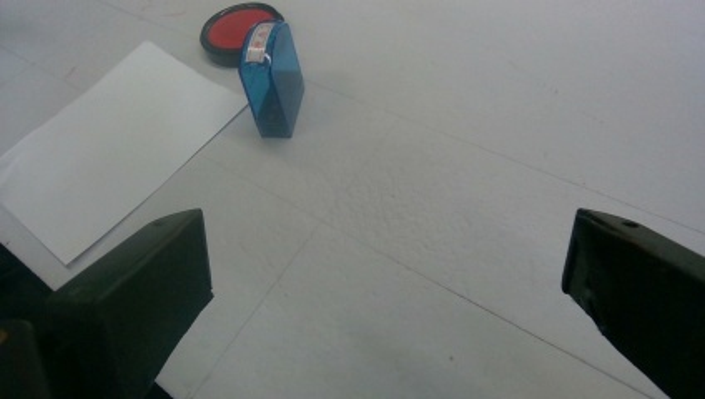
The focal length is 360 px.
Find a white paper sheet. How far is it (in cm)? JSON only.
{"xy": [82, 170], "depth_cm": 23.7}
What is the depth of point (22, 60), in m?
0.311
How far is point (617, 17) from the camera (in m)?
0.278
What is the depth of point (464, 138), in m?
0.227
